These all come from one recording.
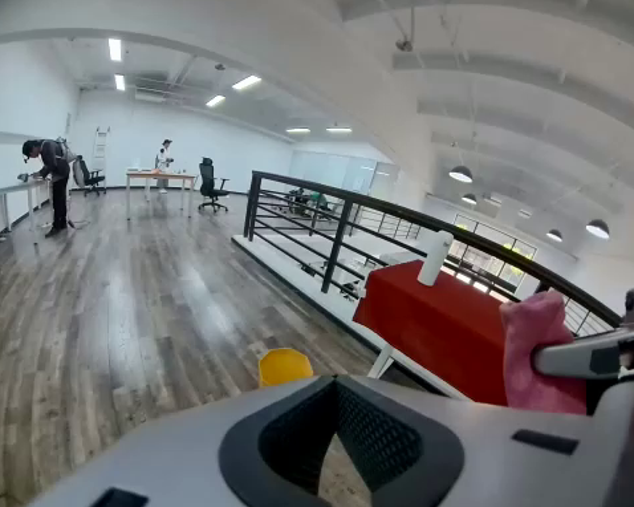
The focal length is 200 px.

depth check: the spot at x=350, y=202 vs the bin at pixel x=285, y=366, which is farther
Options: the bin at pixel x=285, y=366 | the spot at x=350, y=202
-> the spot at x=350, y=202
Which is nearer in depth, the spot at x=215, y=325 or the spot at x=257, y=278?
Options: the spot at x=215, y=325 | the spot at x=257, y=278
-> the spot at x=215, y=325
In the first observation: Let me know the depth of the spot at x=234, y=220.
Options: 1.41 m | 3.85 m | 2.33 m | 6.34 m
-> 3.85 m
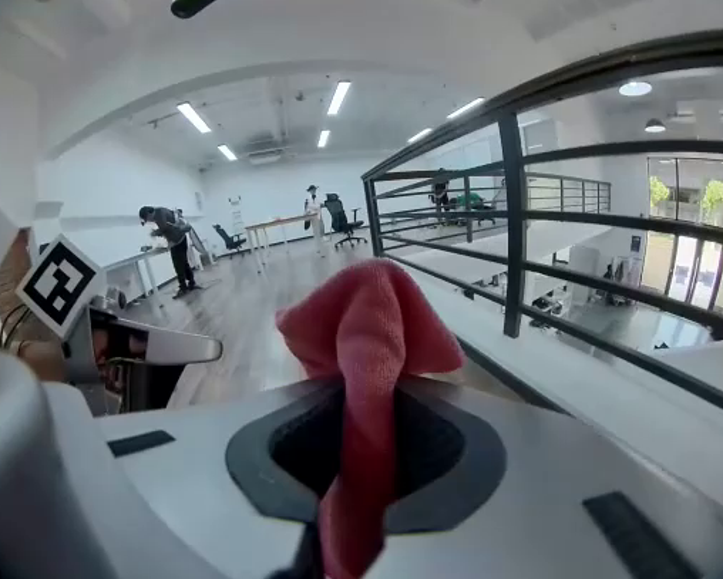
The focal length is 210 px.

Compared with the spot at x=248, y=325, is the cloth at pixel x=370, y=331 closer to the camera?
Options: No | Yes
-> Yes
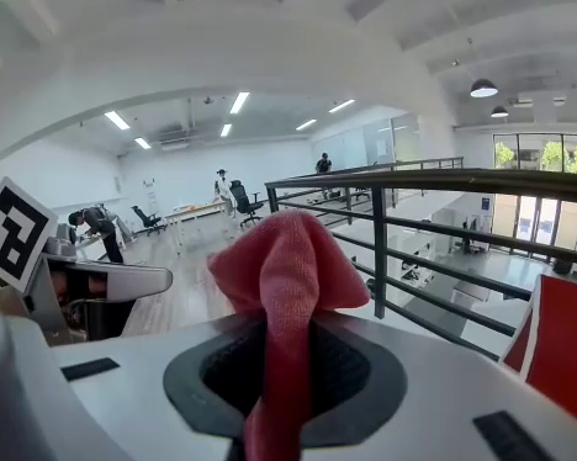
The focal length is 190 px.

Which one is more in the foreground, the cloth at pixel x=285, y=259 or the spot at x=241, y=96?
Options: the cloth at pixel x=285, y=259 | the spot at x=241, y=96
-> the cloth at pixel x=285, y=259
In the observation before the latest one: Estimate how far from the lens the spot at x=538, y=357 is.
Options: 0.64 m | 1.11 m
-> 0.64 m
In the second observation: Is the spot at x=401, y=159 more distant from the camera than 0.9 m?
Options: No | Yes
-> Yes
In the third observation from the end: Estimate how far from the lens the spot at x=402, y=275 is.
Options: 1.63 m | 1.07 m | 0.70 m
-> 0.70 m
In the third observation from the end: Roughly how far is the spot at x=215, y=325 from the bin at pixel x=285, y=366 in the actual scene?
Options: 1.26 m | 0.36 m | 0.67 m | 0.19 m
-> 0.67 m
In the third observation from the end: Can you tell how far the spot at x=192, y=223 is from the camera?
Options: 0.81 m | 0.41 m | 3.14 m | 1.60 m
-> 3.14 m
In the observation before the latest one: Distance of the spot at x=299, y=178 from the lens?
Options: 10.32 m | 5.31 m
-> 5.31 m
